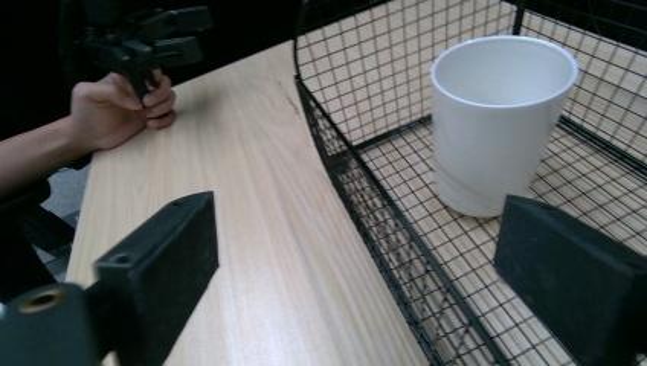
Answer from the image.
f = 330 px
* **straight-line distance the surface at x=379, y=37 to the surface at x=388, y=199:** 39cm
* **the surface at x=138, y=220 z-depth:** 33cm
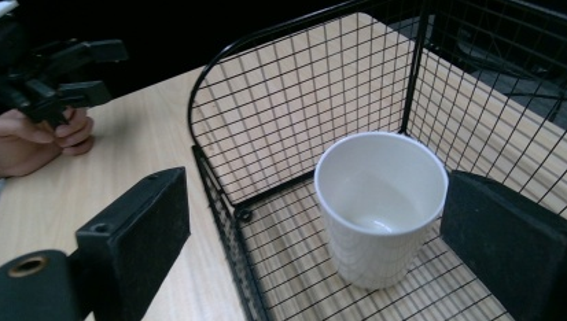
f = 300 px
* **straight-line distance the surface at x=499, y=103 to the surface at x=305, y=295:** 31cm
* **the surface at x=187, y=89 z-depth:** 46cm
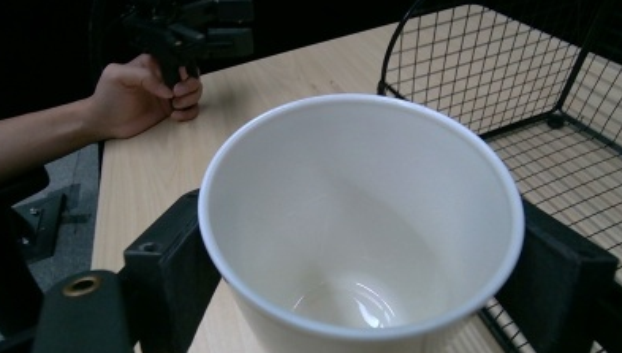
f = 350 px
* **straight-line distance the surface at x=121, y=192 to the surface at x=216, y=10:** 22cm
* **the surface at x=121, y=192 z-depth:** 34cm
